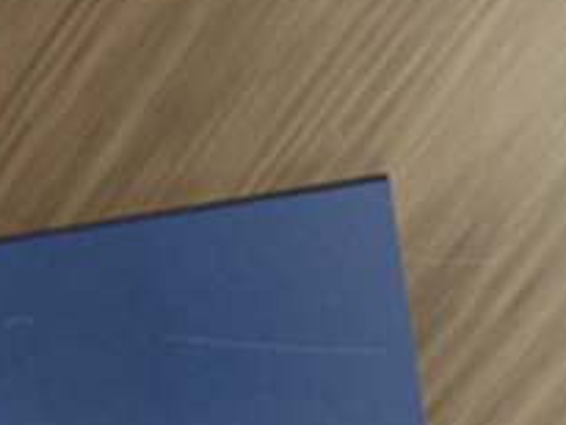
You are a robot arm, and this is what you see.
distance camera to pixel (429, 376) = 165 mm
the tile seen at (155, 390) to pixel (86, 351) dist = 11 mm
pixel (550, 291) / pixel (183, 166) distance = 53 mm
